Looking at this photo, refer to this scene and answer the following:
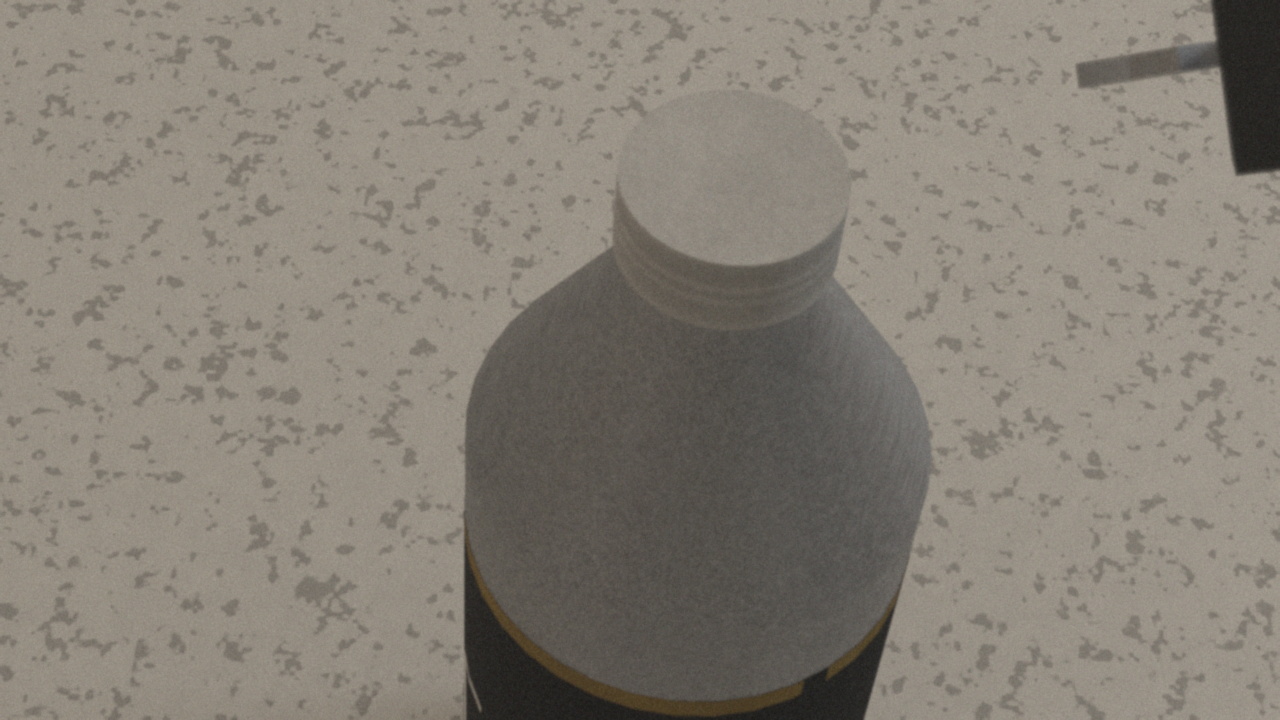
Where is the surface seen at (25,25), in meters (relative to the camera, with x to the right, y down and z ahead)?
(-0.148, -0.080, 0.568)

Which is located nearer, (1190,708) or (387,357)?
(1190,708)

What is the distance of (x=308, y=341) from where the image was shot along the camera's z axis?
0.515 m

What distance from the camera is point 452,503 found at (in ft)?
1.615

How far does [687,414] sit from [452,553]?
180mm

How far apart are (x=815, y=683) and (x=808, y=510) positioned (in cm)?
3.7

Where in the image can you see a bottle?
(694,448)

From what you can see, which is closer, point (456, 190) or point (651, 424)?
point (651, 424)

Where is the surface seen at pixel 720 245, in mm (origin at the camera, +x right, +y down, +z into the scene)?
(10, -14, 294)

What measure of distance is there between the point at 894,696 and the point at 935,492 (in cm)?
5.1

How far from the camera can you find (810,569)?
326mm

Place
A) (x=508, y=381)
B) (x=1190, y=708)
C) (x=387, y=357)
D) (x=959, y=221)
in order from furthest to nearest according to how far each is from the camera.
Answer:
(x=959, y=221)
(x=387, y=357)
(x=1190, y=708)
(x=508, y=381)

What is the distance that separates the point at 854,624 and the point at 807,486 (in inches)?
1.18

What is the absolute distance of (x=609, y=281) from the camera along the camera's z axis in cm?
31.9

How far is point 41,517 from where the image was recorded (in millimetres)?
484

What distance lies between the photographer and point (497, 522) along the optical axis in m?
0.334

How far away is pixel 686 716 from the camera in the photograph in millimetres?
344

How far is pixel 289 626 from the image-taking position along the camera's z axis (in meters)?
0.472
